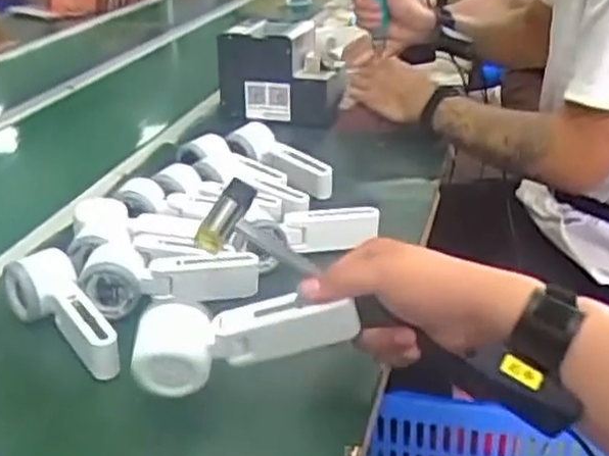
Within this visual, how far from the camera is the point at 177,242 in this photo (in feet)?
2.388

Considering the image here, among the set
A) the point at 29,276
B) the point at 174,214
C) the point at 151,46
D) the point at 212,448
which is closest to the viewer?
the point at 212,448

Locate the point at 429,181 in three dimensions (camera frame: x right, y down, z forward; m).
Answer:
(0.161, -0.061, 0.974)

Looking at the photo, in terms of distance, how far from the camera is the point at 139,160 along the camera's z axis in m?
1.003

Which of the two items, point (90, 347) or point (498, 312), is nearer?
point (498, 312)

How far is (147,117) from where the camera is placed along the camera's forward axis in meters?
2.460

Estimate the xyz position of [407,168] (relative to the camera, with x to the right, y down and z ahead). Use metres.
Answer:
(0.137, -0.080, 1.004)

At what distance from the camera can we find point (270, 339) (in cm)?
53.7

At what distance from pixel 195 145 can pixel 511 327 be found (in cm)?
48.9

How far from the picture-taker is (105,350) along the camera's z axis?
1.936 ft

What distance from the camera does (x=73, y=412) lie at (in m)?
0.580

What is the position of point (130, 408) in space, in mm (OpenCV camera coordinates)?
(-135, 140, 566)

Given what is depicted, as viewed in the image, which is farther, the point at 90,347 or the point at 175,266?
the point at 175,266

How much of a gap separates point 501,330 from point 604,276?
1.791ft

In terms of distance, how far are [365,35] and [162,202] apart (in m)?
0.549

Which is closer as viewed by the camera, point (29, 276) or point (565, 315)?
point (565, 315)

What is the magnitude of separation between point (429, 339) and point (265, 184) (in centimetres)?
37.4

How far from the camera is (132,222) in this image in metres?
0.770

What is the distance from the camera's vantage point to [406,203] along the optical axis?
36.09 inches

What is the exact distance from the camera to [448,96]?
1025 mm

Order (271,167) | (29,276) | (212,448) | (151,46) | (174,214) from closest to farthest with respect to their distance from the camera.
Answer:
(212,448) → (29,276) → (174,214) → (271,167) → (151,46)

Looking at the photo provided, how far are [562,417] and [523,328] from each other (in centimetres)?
6.0

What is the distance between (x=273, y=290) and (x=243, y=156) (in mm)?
226
